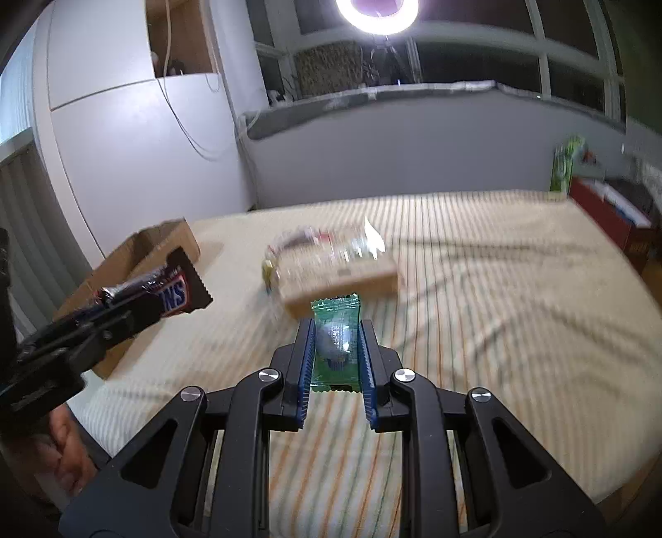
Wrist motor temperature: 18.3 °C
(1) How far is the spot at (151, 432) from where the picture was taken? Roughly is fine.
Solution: Maybe 44 millimeters.
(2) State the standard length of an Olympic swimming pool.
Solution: An Olympic swimming pool is 50 metres long.
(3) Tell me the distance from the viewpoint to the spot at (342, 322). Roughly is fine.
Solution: Close to 118 millimeters.
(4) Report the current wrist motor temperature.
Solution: The wrist motor temperature is 18.3 °C.
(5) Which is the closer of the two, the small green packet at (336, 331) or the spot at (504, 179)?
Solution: Closer: the small green packet at (336, 331)
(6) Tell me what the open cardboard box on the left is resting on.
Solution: The striped cloth
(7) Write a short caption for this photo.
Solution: Gripper holding a small green packet
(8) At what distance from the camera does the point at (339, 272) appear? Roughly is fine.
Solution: Estimated at 208 millimeters.
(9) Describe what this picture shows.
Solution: A black two-jaw gripper holds a small green packet over a striped cloth surface, while another gripper at the left holds a dark-wrapped snack near an open cardboard box.
